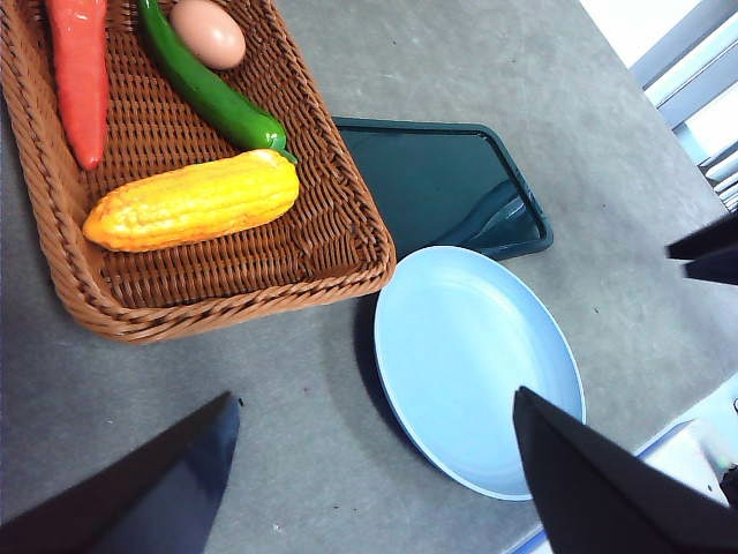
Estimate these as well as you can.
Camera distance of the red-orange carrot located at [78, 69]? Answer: 32 centimeters
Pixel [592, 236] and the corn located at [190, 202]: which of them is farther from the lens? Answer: pixel [592, 236]
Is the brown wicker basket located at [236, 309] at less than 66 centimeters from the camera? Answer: yep
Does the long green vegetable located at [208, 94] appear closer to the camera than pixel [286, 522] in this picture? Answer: nope
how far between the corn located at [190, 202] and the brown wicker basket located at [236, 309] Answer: 7 centimeters
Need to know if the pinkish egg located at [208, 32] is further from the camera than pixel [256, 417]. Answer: yep
